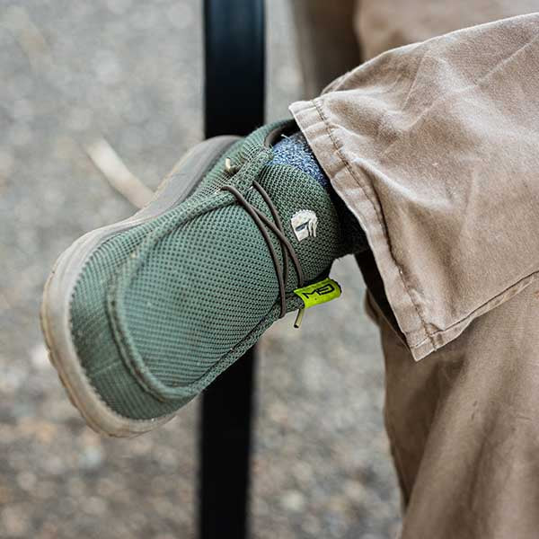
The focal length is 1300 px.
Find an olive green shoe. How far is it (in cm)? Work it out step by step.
Pixel: (187, 281)
Opposite edges: (68, 389), (308, 176)
Apparent size = √((308 - 68)² + (389 - 176)²) = 321 px
Actual size ≈ 18.6 cm
Depth = focal length × actual size / apparent size = 1300 × 18.6 / 321 = 75.3 cm
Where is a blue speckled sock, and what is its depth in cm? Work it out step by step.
Pixel: (313, 168)
Opposite edges: (283, 136), (367, 248)
Apparent size = √((367 - 283)² + (248 - 136)²) = 140 px
Actual size ≈ 8.7 cm
Depth = focal length × actual size / apparent size = 1300 × 8.7 / 140 = 80.8 cm
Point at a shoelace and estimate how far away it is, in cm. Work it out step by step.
Pixel: (271, 249)
Opposite edges: (253, 181), (300, 322)
Apparent size = √((300 - 253)² + (322 - 181)²) = 149 px
Actual size ≈ 9.0 cm
Depth = focal length × actual size / apparent size = 1300 × 9.0 / 149 = 78.5 cm
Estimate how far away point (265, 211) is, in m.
0.79
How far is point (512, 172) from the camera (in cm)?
74.9
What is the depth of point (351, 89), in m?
0.83
